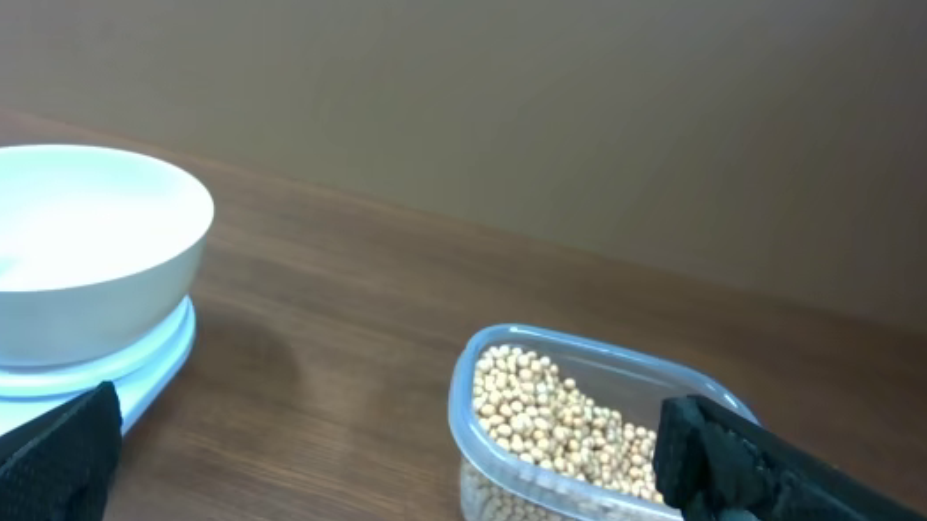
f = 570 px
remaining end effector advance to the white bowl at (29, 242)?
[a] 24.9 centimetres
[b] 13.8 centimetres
a
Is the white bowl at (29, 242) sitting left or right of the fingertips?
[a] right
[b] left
b
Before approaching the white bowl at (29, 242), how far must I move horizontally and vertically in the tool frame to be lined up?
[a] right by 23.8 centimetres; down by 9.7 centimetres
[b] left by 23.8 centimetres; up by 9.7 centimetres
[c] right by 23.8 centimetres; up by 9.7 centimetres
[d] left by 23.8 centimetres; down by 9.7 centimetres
d
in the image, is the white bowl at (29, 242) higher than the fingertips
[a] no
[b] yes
b
